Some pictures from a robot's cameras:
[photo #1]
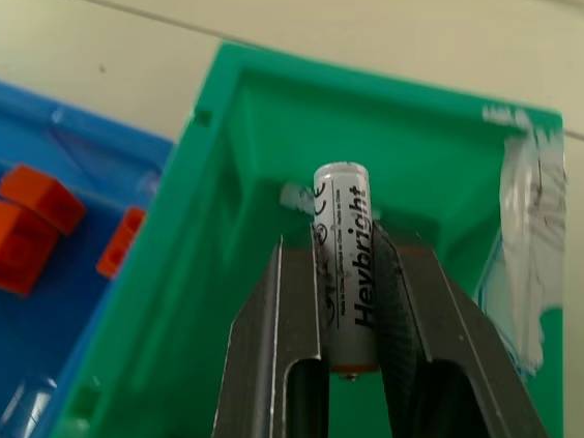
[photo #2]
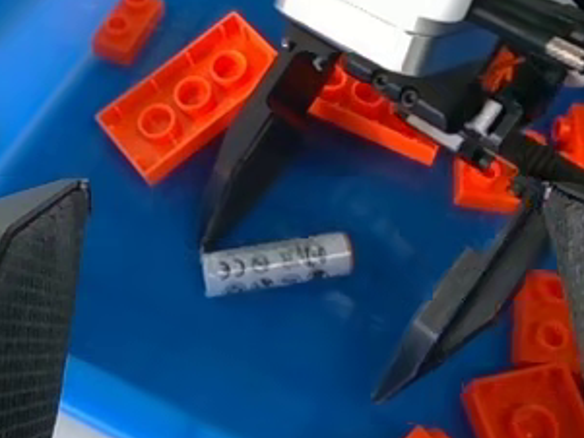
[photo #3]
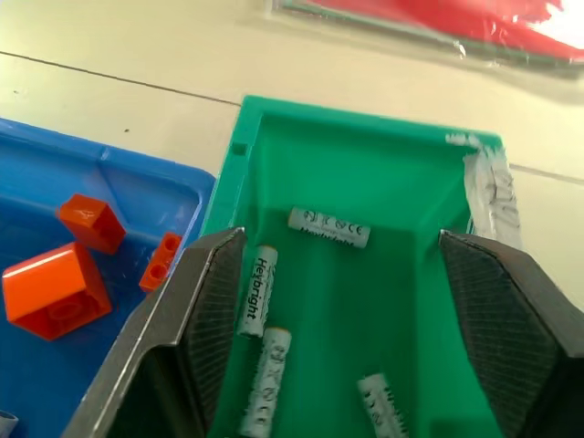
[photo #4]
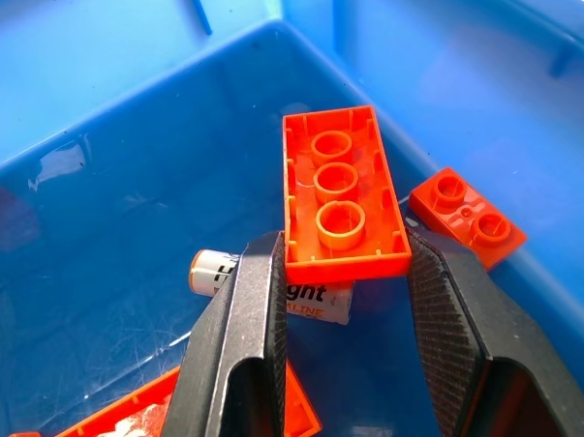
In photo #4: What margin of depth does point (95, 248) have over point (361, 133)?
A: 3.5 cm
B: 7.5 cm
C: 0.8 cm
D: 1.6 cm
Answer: A: 3.5 cm
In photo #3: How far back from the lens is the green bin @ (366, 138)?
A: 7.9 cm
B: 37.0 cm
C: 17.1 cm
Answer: C: 17.1 cm
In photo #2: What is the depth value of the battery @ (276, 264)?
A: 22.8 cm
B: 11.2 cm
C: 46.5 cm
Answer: A: 22.8 cm
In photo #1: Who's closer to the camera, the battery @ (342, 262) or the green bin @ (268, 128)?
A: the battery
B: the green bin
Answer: A: the battery
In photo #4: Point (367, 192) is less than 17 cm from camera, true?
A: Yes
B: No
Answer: A: Yes
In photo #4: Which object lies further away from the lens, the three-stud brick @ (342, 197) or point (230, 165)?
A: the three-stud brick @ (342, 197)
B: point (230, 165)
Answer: B: point (230, 165)
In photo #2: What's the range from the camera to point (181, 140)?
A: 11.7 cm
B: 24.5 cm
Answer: B: 24.5 cm
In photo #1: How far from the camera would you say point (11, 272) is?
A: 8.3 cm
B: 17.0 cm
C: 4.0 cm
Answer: B: 17.0 cm
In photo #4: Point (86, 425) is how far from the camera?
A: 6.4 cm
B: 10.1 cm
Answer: B: 10.1 cm
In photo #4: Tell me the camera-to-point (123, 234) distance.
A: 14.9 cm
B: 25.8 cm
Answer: A: 14.9 cm
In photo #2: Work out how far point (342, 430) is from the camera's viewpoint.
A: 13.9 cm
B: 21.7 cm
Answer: B: 21.7 cm
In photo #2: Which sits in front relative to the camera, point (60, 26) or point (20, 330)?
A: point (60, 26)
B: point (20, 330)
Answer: B: point (20, 330)
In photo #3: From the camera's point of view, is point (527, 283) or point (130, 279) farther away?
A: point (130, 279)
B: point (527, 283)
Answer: A: point (130, 279)
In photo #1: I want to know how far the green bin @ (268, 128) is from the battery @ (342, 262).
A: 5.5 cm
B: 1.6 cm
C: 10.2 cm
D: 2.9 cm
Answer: C: 10.2 cm
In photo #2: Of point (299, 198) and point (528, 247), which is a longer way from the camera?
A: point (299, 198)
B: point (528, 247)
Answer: A: point (299, 198)
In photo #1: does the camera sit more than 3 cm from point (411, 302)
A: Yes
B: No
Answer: A: Yes
